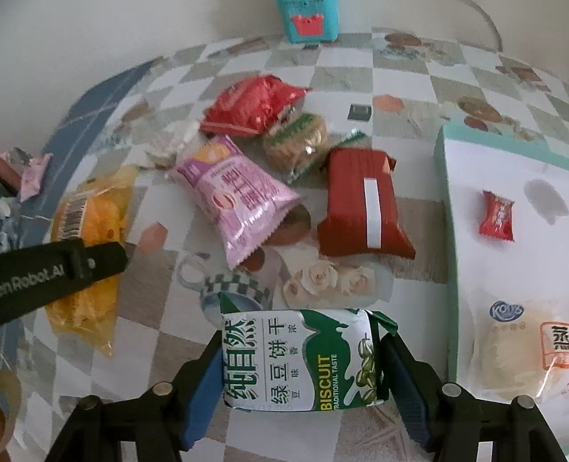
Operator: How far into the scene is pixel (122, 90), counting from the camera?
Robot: Roughly 388 millimetres.
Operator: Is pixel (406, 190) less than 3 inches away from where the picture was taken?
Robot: no
